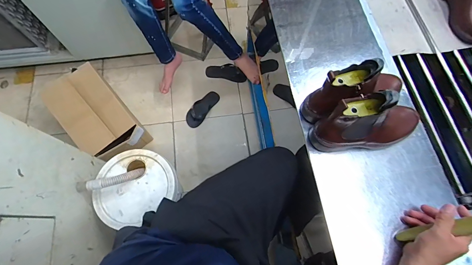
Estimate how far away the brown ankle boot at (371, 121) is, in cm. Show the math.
Opposite edges: (308, 136), (417, 112)
Real span ≈ 23.2 cm
Span in pixels = √((417 - 308)² + (136 - 112)²) = 112 px
Focal length ≈ 250 px
Distance from the camera = focal length · real span / span in pixels = 250 · 23.2 / 112 = 51.8 cm
